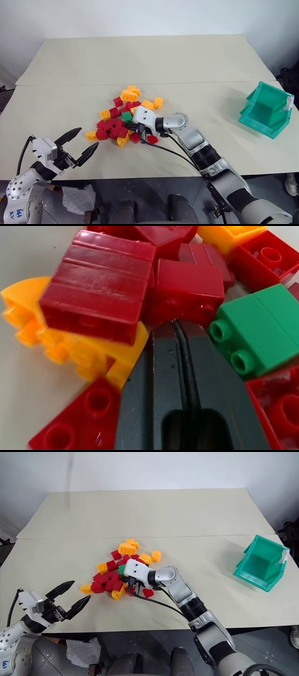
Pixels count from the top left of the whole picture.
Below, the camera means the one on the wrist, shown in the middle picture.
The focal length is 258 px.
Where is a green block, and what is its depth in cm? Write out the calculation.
Pixel: (269, 326)
Edge pixels: (244, 296), (287, 362)
Size in the image = √((287 - 244)² + (362 - 296)²) = 79 px
True size ≈ 3.2 cm
Depth = focal length · true size / size in the image = 258 · 3.2 / 79 = 10.5 cm
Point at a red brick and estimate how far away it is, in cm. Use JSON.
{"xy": [186, 290], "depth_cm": 10.9}
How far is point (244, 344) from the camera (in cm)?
9.9
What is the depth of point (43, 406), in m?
0.10
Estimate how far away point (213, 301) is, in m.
0.11
